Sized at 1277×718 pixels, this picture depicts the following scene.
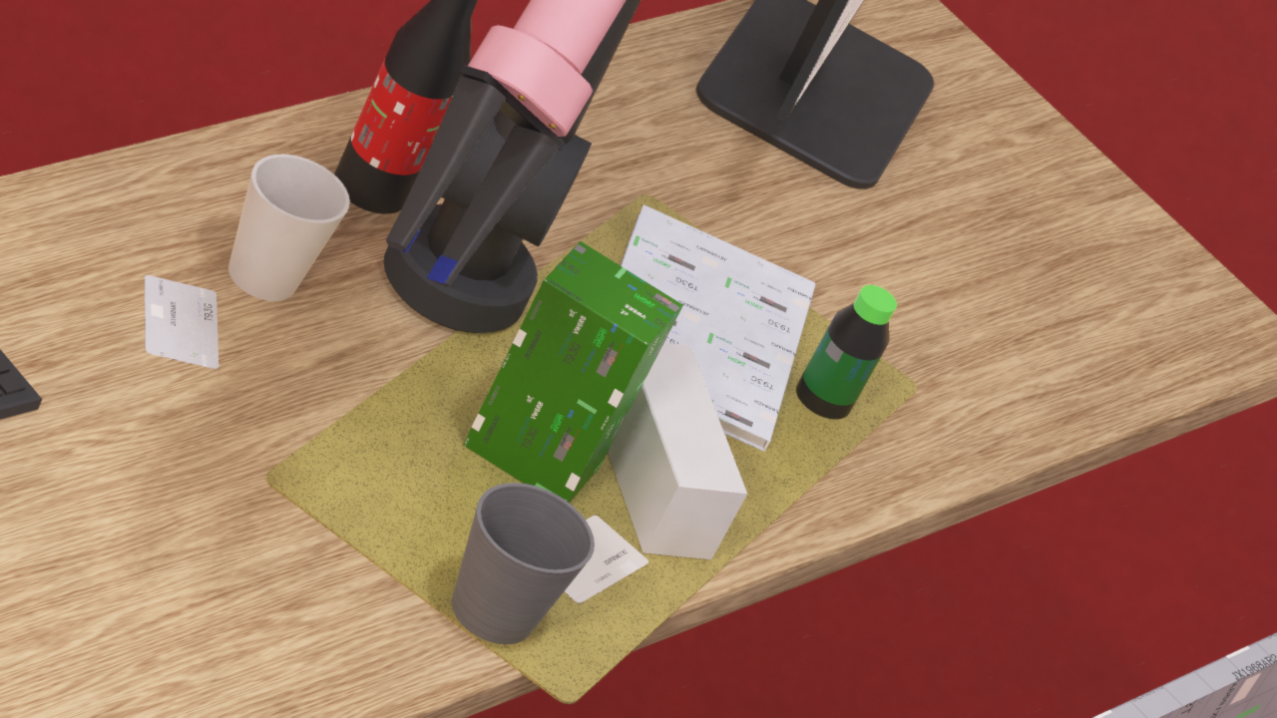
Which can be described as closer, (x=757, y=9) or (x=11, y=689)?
(x=11, y=689)

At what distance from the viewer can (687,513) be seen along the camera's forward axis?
3041mm

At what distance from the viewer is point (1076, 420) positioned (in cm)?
339.6

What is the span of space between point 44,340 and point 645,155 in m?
0.639

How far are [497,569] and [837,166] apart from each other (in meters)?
0.754

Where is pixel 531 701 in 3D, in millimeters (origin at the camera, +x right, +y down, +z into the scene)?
(-99, 317, 3962)

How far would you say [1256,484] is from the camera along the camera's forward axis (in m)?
4.681

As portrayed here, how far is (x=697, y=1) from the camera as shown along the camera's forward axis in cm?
498.2

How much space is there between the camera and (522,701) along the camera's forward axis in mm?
3957

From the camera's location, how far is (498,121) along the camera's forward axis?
10.176 feet

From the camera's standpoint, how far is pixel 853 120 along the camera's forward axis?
358.0 centimetres

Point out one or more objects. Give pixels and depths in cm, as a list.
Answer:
- box (573, 373): 300.4 cm

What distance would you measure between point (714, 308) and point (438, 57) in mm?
309

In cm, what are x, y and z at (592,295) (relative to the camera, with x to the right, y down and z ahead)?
(-3.2, -4.4, 298.5)

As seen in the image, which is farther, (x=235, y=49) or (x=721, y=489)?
(x=235, y=49)

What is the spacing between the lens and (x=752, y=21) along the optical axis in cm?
363.6

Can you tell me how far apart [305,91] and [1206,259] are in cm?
124.6

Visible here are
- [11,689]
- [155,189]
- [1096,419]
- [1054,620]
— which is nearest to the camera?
[11,689]
